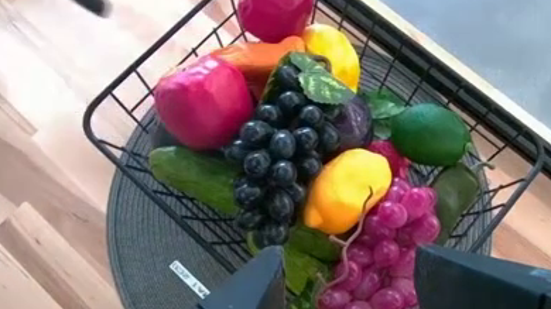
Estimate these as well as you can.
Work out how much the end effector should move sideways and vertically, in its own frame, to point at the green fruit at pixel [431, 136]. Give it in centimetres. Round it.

Aligning the claw with the green fruit at pixel [431, 136] in the end effector's frame takes 8 centimetres right and 3 centimetres down.

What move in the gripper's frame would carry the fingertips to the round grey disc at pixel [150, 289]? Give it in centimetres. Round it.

Measured from the fingertips in the gripper frame, the round grey disc at pixel [150, 289] lies 16 centimetres left, 18 centimetres down and 27 centimetres forward.

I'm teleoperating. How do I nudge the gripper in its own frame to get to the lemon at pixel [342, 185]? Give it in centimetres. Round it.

The TCP reaches the lemon at pixel [342, 185] after a tool-frame translation of 1 centimetre right, 5 centimetres down and 19 centimetres forward.

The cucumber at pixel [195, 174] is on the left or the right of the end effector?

Left, that's it.

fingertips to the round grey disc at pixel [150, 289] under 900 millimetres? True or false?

true

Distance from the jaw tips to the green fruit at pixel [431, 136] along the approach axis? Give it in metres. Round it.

The green fruit at pixel [431, 136] is 0.25 metres ahead.

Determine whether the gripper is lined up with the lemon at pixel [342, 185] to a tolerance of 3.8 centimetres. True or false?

false

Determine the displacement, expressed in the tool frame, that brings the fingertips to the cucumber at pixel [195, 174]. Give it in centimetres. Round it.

The TCP reaches the cucumber at pixel [195, 174] after a tool-frame translation of 9 centimetres left, 5 centimetres down and 22 centimetres forward.

